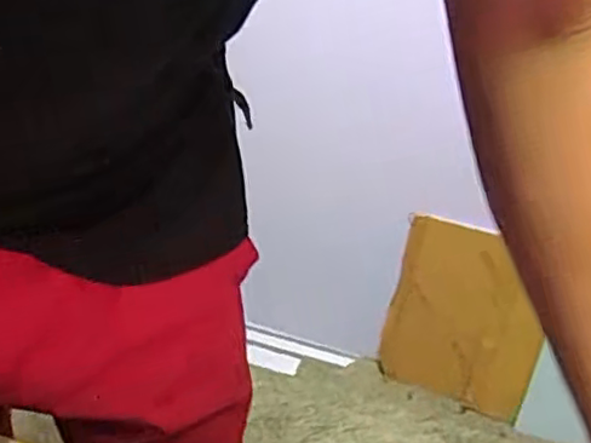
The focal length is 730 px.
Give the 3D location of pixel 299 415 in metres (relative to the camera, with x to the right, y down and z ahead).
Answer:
(0.008, 0.364, 1.366)

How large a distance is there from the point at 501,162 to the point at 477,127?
23 millimetres

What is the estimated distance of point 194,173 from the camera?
0.495m

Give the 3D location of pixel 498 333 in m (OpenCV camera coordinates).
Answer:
(0.370, 0.204, 1.321)

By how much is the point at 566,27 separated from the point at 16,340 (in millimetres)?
409

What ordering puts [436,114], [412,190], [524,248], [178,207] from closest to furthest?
[524,248] → [178,207] → [436,114] → [412,190]

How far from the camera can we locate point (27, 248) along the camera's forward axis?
0.449 meters

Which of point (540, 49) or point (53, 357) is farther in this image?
point (53, 357)

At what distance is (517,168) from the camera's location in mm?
351

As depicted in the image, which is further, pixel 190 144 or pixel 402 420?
pixel 402 420

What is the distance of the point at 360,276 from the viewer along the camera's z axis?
1328 mm

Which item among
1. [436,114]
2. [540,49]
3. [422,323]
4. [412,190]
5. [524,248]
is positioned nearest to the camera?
[540,49]

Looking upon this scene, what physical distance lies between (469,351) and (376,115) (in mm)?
551

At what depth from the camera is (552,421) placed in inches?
51.52

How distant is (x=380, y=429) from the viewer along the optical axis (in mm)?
1354

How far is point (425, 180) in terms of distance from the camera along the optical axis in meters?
1.250

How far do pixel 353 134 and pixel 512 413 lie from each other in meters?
0.635

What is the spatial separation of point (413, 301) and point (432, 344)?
89 millimetres

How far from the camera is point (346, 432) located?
1.337m

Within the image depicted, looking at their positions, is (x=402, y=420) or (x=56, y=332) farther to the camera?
(x=402, y=420)

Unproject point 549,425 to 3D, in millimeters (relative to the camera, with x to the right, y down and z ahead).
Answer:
(461, 371, 1318)

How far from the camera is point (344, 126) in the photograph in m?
1.069

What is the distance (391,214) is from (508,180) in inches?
36.52
